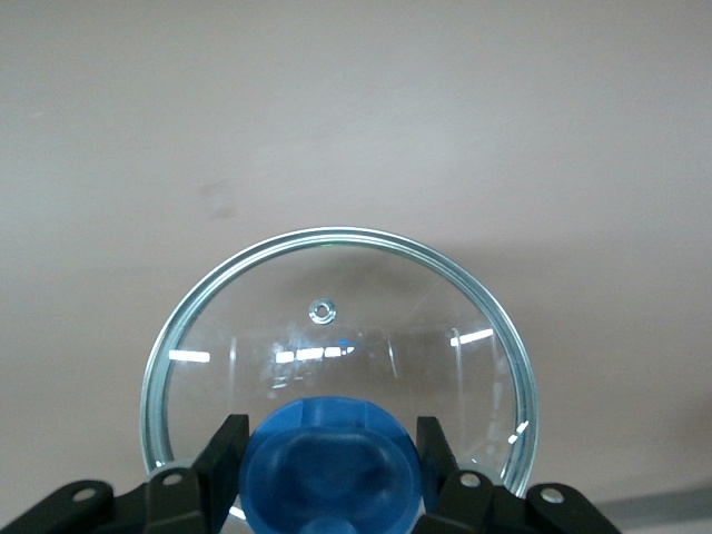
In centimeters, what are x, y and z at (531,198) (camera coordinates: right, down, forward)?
(13.7, -5.8, 34.2)

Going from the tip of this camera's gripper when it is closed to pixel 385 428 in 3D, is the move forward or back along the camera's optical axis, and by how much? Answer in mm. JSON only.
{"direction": "back", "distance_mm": 23}

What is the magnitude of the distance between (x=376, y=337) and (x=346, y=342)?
0.025 meters

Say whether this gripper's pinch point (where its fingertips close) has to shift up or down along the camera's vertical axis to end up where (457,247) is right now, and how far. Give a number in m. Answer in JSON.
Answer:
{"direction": "up", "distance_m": 0.082}

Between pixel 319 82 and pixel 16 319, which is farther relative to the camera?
pixel 16 319

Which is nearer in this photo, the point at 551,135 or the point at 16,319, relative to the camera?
the point at 551,135

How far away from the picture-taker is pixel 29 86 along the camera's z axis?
35.2 centimetres

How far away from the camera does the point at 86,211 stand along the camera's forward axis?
0.364 m

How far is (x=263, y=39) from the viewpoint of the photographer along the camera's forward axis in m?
0.337

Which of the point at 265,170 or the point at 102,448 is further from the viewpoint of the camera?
the point at 102,448

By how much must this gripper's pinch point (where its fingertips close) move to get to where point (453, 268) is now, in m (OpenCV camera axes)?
(0.051, -0.064, 0.024)

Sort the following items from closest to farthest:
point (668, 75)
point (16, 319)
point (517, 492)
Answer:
point (517, 492) < point (668, 75) < point (16, 319)

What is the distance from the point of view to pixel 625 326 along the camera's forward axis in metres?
0.352

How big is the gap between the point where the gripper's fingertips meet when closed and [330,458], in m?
0.025

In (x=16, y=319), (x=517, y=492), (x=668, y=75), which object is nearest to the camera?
(x=517, y=492)

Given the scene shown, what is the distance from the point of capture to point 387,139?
1.122 ft

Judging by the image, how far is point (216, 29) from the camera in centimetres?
33.8

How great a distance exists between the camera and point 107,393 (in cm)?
38.5

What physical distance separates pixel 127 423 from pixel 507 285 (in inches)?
14.04

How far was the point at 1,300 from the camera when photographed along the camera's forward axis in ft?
1.244

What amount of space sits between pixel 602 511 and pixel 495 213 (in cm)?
27.9

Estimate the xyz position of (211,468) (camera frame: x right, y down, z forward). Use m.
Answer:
(-0.042, 0.056, 0.122)

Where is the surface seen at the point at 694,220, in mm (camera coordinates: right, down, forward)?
(265, -40, 337)

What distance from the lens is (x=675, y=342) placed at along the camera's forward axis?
351 millimetres

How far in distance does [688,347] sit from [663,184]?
0.446ft

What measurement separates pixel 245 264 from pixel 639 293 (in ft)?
1.051

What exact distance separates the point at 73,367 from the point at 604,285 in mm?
463
